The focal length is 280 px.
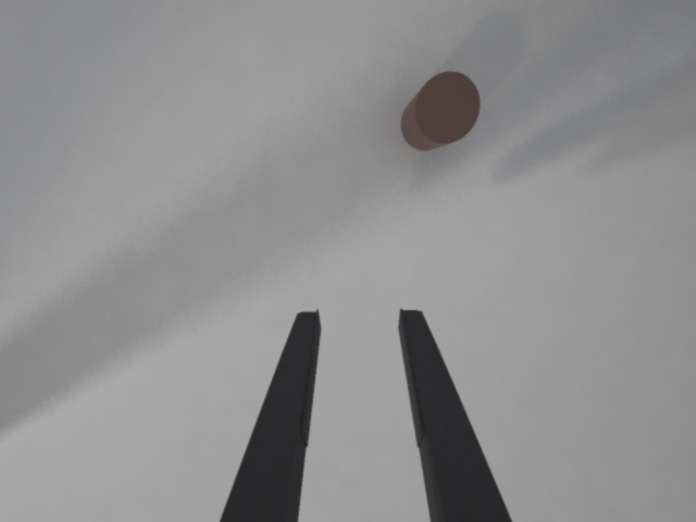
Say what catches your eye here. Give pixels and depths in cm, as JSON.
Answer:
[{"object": "cylinder", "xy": [440, 111], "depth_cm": 10.2}]

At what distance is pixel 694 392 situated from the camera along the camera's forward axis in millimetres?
172

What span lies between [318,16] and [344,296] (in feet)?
0.416

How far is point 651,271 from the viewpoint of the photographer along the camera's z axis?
150 millimetres

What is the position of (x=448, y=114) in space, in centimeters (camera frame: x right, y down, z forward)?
(3.7, -5.4, 10.2)

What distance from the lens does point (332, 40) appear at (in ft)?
0.388

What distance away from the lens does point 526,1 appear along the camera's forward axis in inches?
4.54

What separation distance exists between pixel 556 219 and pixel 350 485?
0.689 ft

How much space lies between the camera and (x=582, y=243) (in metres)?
0.145

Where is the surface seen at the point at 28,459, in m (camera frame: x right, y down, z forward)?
(-0.208, 0.129, 0.181)

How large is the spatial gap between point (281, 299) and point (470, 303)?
10.4cm

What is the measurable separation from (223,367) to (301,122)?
0.462 feet

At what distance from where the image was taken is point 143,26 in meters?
0.116

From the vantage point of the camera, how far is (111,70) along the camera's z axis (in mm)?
120

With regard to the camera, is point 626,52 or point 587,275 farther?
point 587,275

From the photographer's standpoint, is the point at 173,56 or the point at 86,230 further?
the point at 86,230

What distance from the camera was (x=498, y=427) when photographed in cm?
17.8
